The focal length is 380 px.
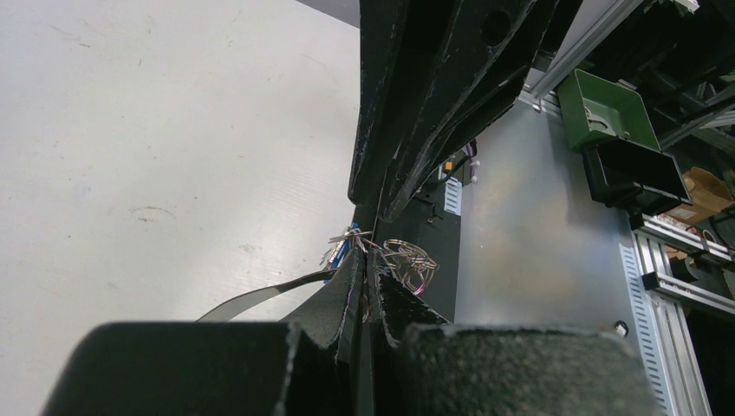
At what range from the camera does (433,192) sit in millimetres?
580

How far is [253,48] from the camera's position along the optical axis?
1.955 feet

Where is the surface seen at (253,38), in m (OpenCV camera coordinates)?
(-0.193, -0.281, 0.607)

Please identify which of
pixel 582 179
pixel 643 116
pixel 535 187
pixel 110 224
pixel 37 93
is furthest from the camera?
pixel 643 116

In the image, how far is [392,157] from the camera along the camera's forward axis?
145 mm

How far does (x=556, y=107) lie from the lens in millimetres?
825

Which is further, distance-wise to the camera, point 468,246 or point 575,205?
point 575,205

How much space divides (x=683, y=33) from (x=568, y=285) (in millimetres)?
1664

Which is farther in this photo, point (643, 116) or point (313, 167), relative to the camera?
point (643, 116)

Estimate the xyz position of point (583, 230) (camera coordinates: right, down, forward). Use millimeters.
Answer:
(378, 35, 667)

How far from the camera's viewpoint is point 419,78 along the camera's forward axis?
0.430 ft

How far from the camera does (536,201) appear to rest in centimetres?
65.9

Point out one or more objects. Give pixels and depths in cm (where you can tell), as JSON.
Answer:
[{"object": "black bin", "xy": [637, 173]}, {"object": "grey metal shelf", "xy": [530, 225], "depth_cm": 62.6}, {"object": "green bin", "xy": [607, 107], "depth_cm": 88.5}]

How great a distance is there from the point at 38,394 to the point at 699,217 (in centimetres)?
286.0

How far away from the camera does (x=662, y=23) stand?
1583 mm

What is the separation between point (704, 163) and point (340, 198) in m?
3.06

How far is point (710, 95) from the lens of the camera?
5.868ft

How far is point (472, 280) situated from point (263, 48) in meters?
0.49
